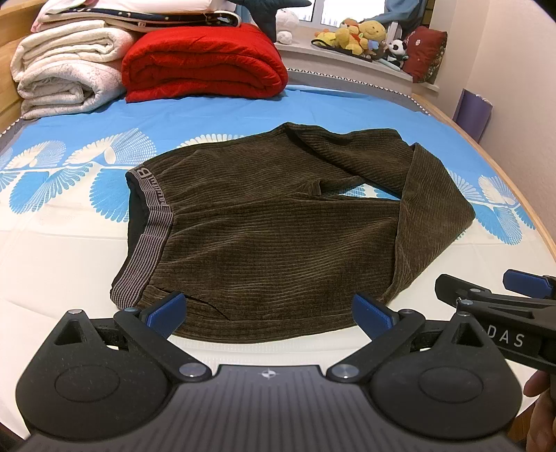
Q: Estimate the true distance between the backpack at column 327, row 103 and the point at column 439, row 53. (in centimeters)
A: No backpack visible
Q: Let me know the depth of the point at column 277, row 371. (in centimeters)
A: Roughly 6 centimeters
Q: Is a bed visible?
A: Yes
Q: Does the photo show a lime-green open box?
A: No
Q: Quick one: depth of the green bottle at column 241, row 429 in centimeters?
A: Not in the image
